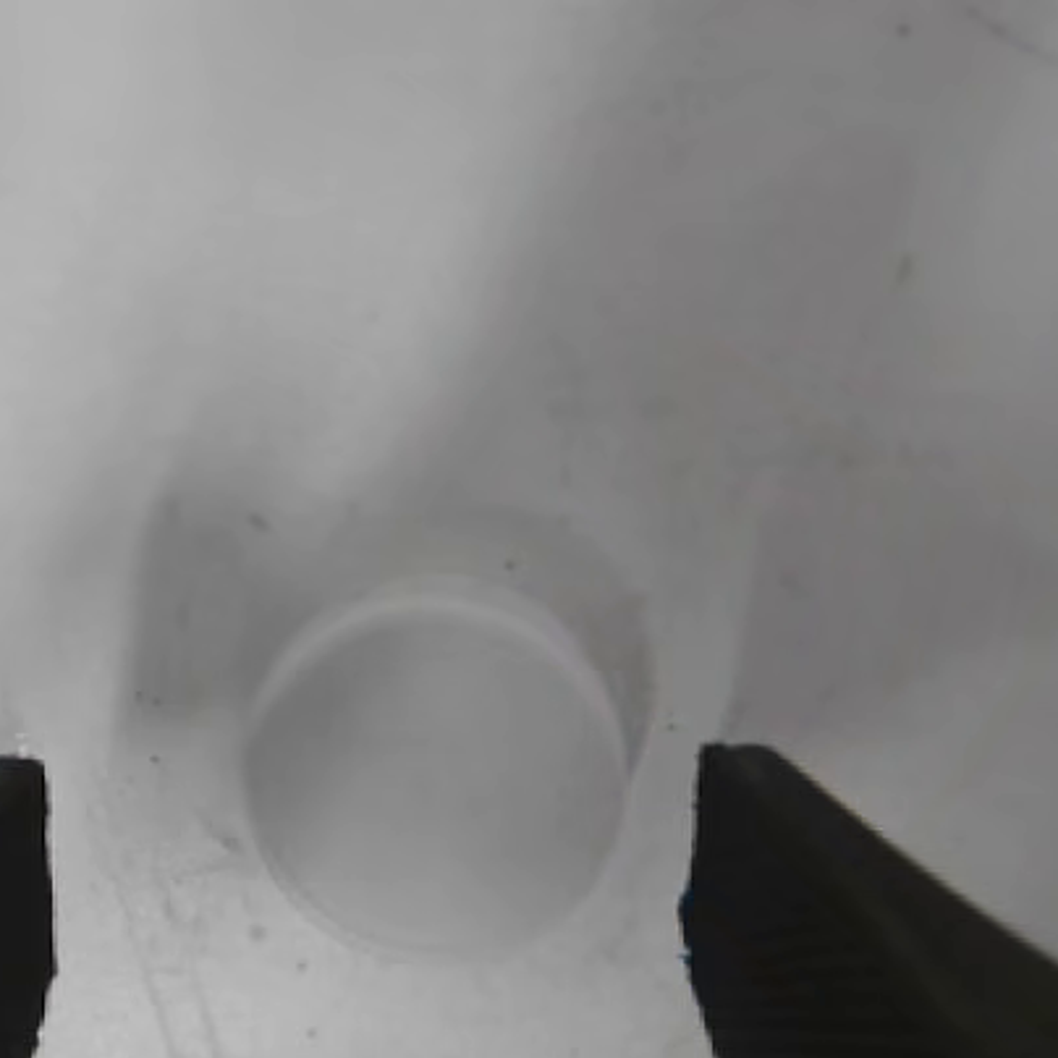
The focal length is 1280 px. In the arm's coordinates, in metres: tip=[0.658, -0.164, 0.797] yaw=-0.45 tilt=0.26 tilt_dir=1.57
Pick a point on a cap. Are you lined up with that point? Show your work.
Cap: pixel (441, 771)
Where the gripper would land: (387, 790)
Error right in the image ≈ 0.006 m
Error up in the image ≈ 0.002 m
Image right, in the arm's axes = (cos(yaw), sin(yaw)) = (cos(-0.45), sin(-0.45)) = (0.900, -0.435)
Image up, in the arm's axes = (-sin(yaw), cos(yaw)) = (0.435, 0.900)
Move = error right * image right + error up * image up = 0.006 * (0.900, -0.435) + 0.002 * (0.435, 0.900) = (0.006, -0.001) m
Target = tip + move = (0.658, -0.164) + (0.006, -0.001) = (0.664, -0.165) m
Distance to move = sqrt(0.006^2 + (-0.001)^2) = 0.006 m
Lined up (within 0.02 m)? 0.006 < 0.02, so yes
